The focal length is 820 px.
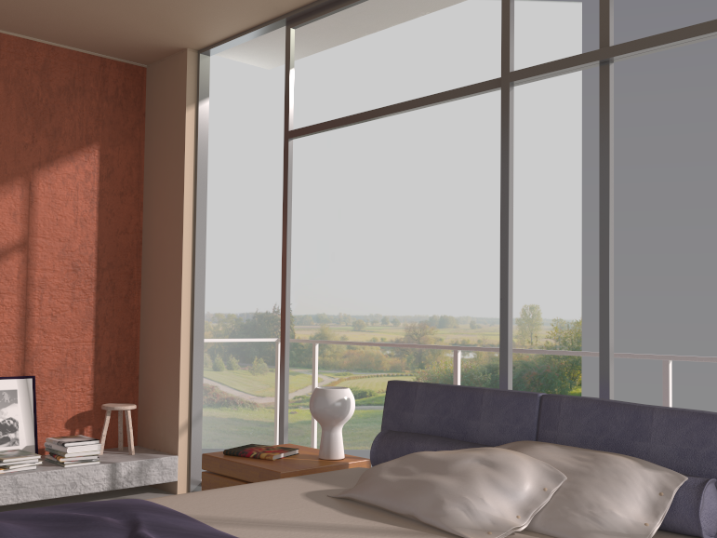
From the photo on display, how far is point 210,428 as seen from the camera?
73.3ft

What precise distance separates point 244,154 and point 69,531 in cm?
2093

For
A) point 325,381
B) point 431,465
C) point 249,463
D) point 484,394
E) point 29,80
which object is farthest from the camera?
point 325,381

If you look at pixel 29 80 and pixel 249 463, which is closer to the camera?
pixel 249 463

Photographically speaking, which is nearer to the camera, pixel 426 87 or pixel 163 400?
pixel 163 400

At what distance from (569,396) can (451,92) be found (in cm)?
180

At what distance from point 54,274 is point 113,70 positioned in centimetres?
159

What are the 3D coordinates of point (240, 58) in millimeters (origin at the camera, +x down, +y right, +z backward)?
(-1561, -876, -6119)

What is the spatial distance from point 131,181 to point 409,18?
2.41 metres

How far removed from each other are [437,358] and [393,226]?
12.7ft

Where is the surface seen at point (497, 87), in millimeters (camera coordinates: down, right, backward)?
(-884, 678, -4049)

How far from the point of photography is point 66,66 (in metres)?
5.86

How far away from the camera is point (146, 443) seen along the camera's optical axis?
6031 mm

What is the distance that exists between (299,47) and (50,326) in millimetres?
2630

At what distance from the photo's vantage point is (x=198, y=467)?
19.0ft

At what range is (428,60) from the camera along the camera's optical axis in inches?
921

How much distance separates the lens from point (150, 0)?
16.4 ft

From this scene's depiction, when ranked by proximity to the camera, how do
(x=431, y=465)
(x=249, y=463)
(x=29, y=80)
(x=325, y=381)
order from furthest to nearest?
(x=325, y=381) > (x=29, y=80) > (x=249, y=463) > (x=431, y=465)

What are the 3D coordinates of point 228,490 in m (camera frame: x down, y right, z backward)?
(0.86, -0.50, -3.17)

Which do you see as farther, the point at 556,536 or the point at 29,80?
the point at 29,80

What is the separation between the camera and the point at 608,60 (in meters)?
3.62

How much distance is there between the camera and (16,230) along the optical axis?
5561mm

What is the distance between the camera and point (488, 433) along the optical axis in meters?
3.38
